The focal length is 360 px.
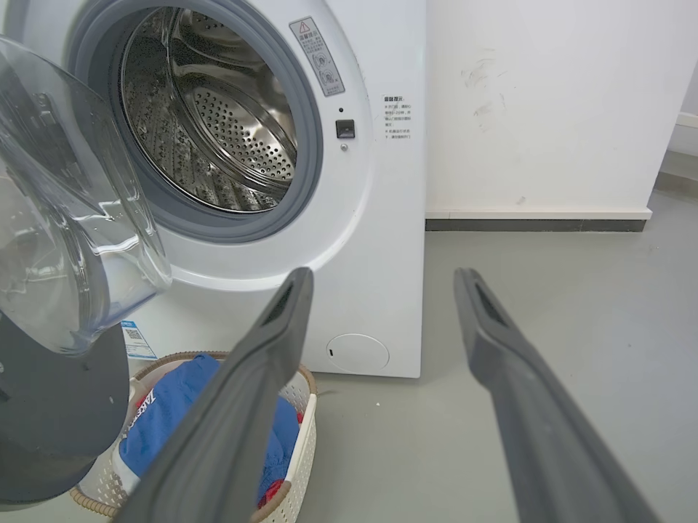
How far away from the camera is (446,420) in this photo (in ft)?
2.05

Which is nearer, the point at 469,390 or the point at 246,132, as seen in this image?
the point at 469,390

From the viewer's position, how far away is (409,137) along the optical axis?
15.98 inches

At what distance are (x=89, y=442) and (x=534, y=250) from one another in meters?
1.07

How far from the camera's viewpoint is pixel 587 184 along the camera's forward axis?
0.98 meters

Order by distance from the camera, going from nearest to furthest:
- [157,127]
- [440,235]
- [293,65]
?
[293,65] → [157,127] → [440,235]

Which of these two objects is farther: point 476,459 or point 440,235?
point 440,235

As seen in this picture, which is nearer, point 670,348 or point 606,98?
point 670,348

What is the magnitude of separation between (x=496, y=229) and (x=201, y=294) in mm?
878

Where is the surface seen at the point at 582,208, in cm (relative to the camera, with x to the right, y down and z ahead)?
(70.2, -16.0, 102.5)

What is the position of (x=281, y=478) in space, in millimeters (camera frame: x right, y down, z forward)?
(-93, 297, 496)

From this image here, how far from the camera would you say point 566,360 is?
2.291 ft

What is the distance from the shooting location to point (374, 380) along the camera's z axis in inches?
27.92

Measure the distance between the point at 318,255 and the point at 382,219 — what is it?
124 millimetres

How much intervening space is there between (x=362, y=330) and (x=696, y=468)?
575mm

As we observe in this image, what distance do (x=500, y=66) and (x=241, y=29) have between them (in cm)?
72.2

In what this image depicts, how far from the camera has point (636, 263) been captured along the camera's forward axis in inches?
36.35

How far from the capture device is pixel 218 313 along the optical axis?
64.2cm

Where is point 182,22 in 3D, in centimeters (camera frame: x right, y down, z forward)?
(-34.4, -49.2, 74.6)

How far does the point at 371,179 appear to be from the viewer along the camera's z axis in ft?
1.48

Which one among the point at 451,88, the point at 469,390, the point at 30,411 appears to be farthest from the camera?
the point at 451,88

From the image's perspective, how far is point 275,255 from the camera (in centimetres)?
56.6

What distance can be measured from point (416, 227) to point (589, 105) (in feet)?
2.50
